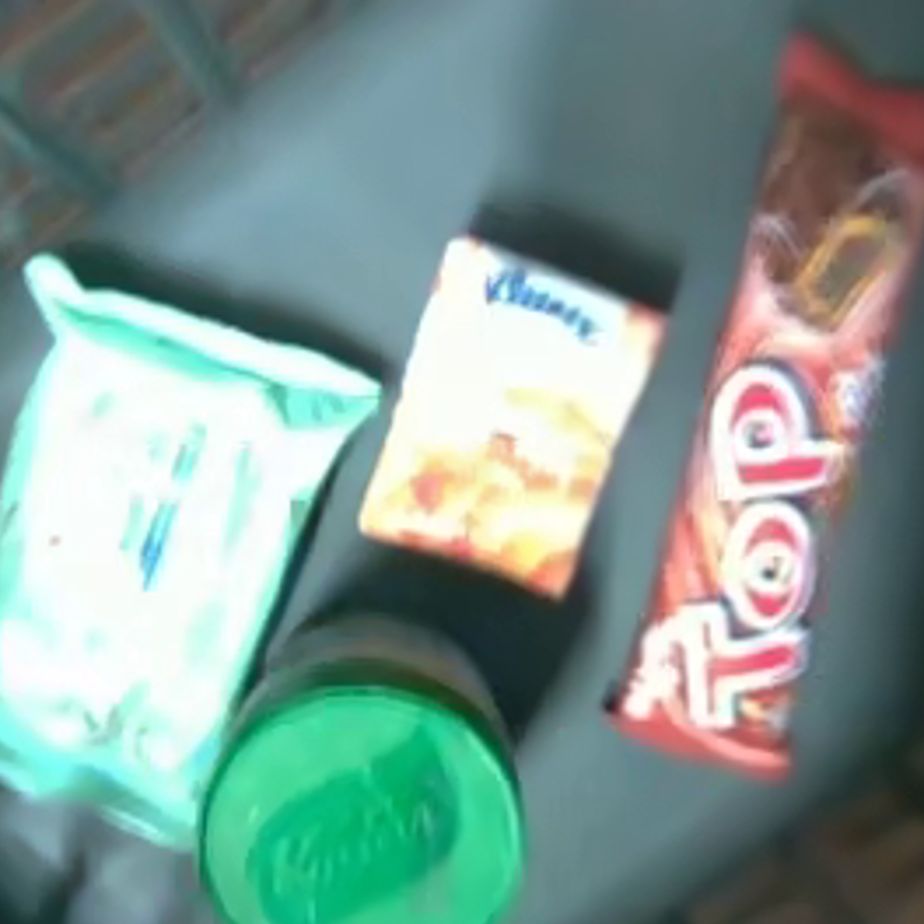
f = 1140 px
Input: Which edge should a side-to-side scan start from, left or right, if the small orange packet at pixel (537, 348) is meant to come ahead of the teal packet at pixel (187, 418)?
Output: right
Input: Reading the photo as a north-up map, which of the red-and-white packet at pixel (862, 155) or the small orange packet at pixel (537, 348) would you reach first when walking in from its northern edge?
Output: the red-and-white packet
Input: If x were measured leftward from the right edge, which of the red-and-white packet at pixel (862, 155) and the image centre would have the higher x, the centre or the object?
Output: the centre
Input: Is it accurate to tell a viewer of this photo that the red-and-white packet at pixel (862, 155) sits on the right side of the small orange packet at pixel (537, 348)?
Output: yes
Input: From the point of view of a person staring straight into this camera, is the teal packet at pixel (187, 418) toward their left or right?
Output: right
